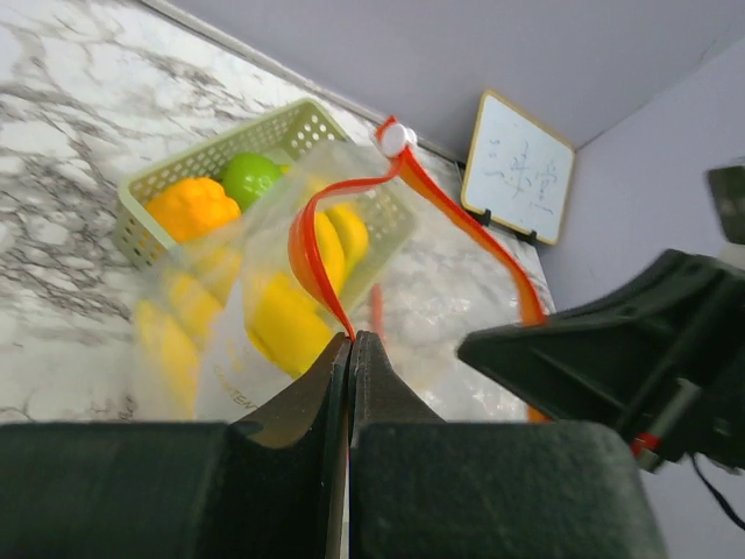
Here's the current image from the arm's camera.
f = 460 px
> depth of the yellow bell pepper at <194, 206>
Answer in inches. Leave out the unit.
14.7
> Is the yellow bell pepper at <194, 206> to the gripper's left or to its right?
left
